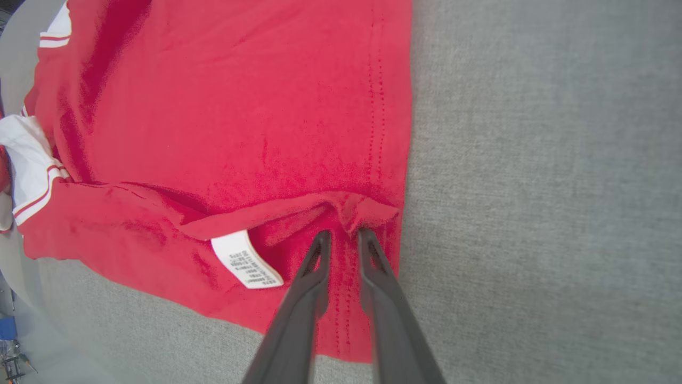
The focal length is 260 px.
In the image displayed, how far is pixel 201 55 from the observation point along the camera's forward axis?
0.164 meters

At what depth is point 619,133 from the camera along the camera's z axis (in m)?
0.092

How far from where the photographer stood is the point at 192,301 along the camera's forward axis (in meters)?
0.170

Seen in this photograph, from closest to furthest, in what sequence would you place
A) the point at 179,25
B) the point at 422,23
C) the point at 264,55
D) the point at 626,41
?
the point at 626,41
the point at 422,23
the point at 264,55
the point at 179,25

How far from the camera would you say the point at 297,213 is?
129 millimetres

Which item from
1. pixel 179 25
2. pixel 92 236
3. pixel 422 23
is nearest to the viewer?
pixel 422 23

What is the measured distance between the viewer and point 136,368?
222 millimetres

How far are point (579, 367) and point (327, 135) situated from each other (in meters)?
0.141

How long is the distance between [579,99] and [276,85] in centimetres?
13.5

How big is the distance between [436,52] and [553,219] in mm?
88

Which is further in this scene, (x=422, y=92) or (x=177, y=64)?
(x=177, y=64)

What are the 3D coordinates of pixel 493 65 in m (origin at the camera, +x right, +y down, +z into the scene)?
(0.065, -0.063, 0.110)

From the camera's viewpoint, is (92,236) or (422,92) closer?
(422,92)

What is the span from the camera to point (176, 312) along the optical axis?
190 mm

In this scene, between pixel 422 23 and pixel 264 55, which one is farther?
pixel 264 55

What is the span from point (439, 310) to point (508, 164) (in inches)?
2.69

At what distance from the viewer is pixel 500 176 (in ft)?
0.352

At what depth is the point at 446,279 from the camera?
11.4 cm

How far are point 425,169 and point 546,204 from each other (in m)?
0.048

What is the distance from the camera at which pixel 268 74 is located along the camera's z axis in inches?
5.59

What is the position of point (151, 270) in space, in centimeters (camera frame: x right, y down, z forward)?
(-13.4, 4.1, 18.3)

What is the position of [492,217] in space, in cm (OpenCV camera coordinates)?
(6.2, 0.2, 10.8)

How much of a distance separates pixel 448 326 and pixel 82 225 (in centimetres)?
28.0
